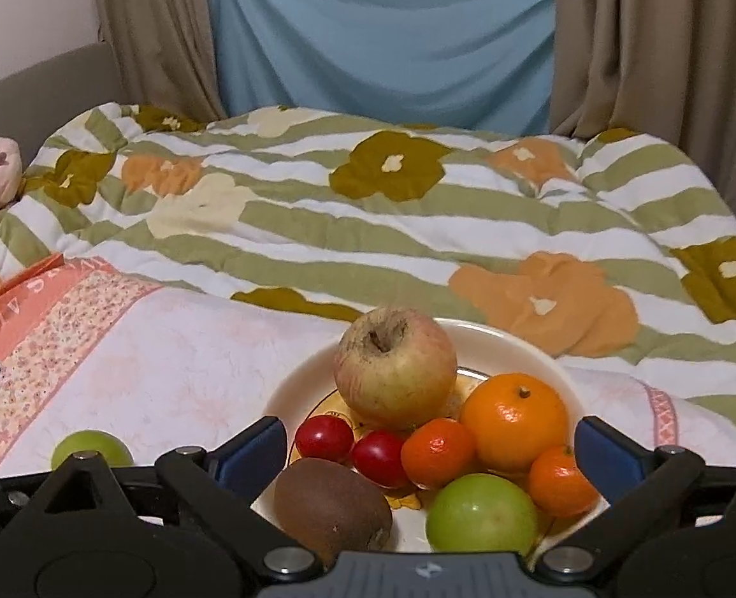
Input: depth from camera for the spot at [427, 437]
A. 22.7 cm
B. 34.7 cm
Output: A
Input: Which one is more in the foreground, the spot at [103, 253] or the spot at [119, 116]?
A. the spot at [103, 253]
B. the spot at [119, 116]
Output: A
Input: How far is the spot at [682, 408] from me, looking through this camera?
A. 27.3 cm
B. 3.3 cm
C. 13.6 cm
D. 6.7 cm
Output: A
